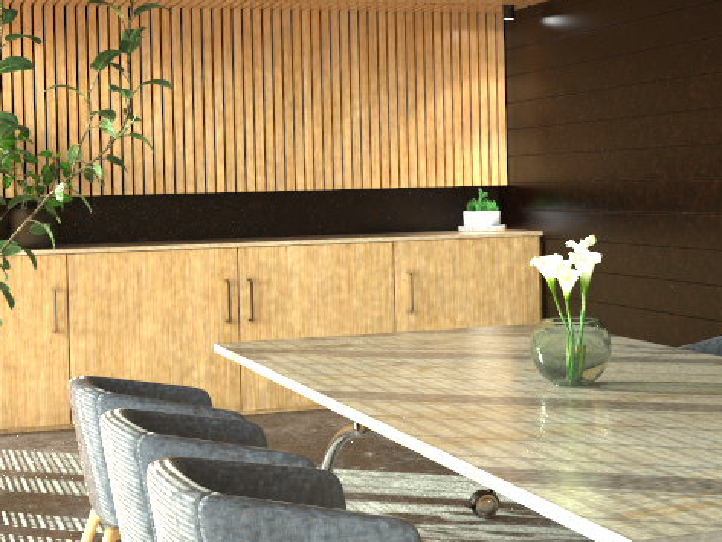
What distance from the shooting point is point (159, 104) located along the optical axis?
10.3 metres

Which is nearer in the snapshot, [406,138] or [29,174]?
[29,174]

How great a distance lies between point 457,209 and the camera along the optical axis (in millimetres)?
11335

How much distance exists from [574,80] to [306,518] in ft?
23.5

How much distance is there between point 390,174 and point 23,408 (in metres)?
3.45

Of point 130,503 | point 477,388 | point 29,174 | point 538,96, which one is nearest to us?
point 130,503

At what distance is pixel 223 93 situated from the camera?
10480 millimetres

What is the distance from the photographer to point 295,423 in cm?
962

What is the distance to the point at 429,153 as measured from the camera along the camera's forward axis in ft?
36.1

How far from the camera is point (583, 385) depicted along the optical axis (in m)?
4.98

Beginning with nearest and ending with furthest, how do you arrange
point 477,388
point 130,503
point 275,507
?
point 275,507
point 130,503
point 477,388

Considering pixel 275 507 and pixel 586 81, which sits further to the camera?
pixel 586 81

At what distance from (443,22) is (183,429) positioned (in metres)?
6.81

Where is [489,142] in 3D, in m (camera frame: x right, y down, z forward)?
(1.06, -1.07, 11.21)

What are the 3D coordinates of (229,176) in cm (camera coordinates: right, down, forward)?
(-102, -74, 1048)

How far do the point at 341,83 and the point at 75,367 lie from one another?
10.2 feet

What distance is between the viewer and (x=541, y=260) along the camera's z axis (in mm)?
5046

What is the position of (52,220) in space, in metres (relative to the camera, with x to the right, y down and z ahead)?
(-2.21, -0.36, 9.64)

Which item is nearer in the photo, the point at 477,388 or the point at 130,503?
the point at 130,503

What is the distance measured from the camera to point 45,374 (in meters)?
9.52

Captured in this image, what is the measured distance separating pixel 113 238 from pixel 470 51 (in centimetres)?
329

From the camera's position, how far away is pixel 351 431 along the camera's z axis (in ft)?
20.0

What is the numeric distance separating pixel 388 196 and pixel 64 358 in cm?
306
